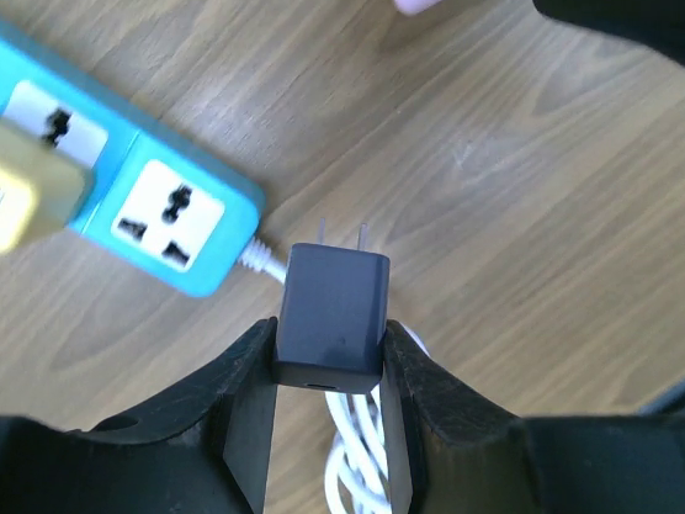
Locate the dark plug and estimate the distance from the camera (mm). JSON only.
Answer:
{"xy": [335, 295], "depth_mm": 136}

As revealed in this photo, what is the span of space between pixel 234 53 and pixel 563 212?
0.554 ft

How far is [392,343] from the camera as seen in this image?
119 millimetres

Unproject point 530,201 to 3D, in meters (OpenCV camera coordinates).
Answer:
(0.091, -0.027, 0.233)

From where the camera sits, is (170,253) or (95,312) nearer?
(170,253)

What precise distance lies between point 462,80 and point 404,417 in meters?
0.172

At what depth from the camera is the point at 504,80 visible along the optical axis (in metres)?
0.214

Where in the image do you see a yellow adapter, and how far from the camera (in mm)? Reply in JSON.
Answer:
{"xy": [6, 194], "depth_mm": 139}

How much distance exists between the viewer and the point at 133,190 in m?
0.185

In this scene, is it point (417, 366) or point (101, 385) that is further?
point (101, 385)

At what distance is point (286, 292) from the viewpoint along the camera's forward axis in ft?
0.447

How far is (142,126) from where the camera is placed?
0.604ft

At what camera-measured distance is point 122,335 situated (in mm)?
236

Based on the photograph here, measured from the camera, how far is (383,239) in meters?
0.232

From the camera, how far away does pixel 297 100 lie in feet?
0.686

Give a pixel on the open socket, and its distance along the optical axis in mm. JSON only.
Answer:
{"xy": [174, 212], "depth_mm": 189}

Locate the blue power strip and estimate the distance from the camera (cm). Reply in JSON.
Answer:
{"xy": [216, 199], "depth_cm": 18.9}

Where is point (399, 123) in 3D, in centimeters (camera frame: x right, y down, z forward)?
(2.5, -5.9, 21.6)

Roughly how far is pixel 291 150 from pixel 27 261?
13.1cm

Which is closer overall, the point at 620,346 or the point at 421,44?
the point at 421,44

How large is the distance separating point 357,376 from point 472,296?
13.1cm
